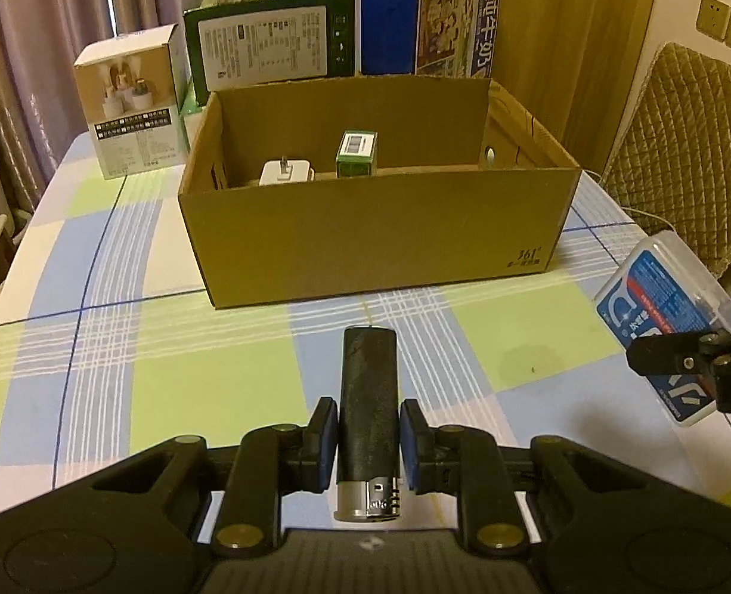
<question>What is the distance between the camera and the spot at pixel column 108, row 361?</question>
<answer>35.9 cm.</answer>
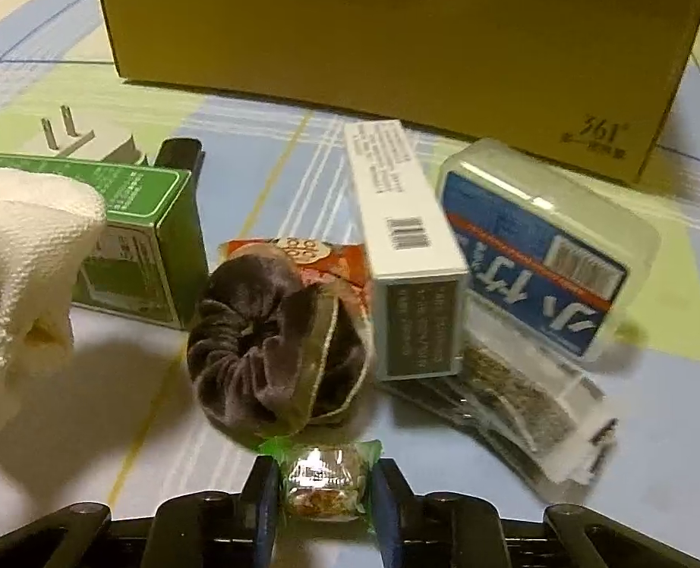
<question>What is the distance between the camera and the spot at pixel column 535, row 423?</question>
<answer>16.9 cm.</answer>
